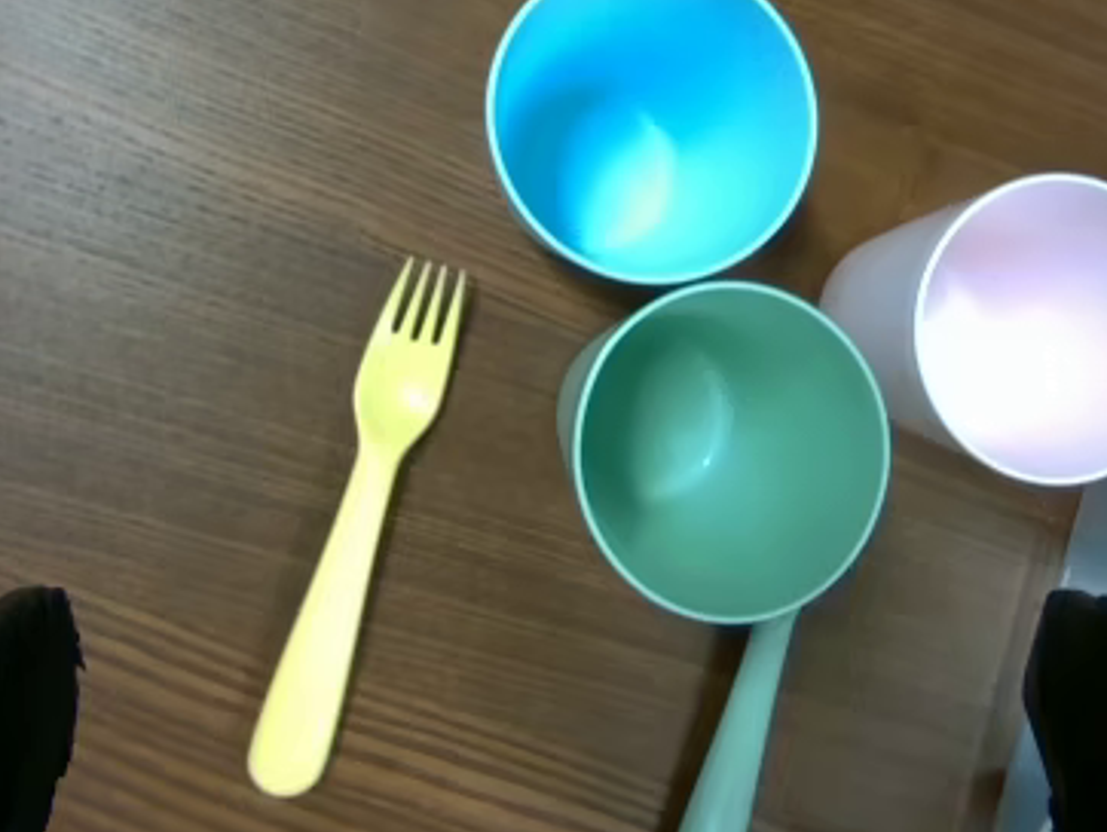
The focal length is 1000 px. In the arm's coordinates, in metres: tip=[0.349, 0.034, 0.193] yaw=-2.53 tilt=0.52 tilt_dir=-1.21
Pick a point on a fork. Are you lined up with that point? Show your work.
Fork: at (411, 347)
Spot straight below the gripper: (456, 426)
Error right in the picture ≈ -0.014 m
Error up in the picture ≈ 0.023 m
Picture right, in the arm's axes = (cos(yaw), sin(yaw)) = (cos(-2.53), sin(-2.53)) = (-0.819, -0.574)
Picture up, in the arm's axes = (-sin(yaw), cos(yaw)) = (0.574, -0.819)
Move = error right × picture right + error up × picture up = -0.014 × (-0.819, -0.574) + 0.023 × (0.574, -0.819) = (0.025, -0.011) m
Target = tip + move = (0.349, 0.034) + (0.025, -0.011) = (0.374, 0.023) m
Distance to move = √(0.025² + (-0.011)²) = 0.027 m
Lined up (within 0.02 m)? 0.027 ≥ 0.02, so no
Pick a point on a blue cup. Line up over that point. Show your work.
Blue cup: at (649, 74)
Spot straight below the gripper: (456, 426)
Error right in the picture ≈ 0.053 m
Error up in the picture ≈ 0.103 m
Picture right, in the arm's axes = (cos(yaw), sin(yaw)) = (cos(-2.53), sin(-2.53)) = (-0.819, -0.574)
Picture up, in the arm's axes = (-sin(yaw), cos(yaw)) = (0.574, -0.819)
Move = error right × picture right + error up × picture up = 0.053 × (-0.819, -0.574) + 0.103 × (0.574, -0.819) = (0.016, -0.115) m
Target = tip + move = (0.349, 0.034) + (0.016, -0.115) = (0.365, -0.081) m
Distance to move = √(0.016² + (-0.115)²) = 0.116 m
Already lined up (within 0.02 m)? 0.116 ≥ 0.02, so no
